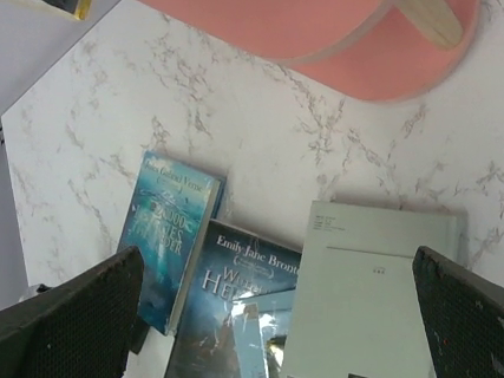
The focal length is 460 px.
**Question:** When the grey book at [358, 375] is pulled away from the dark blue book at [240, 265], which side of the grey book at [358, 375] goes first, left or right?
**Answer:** right

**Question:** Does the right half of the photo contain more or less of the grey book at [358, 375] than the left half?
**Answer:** more

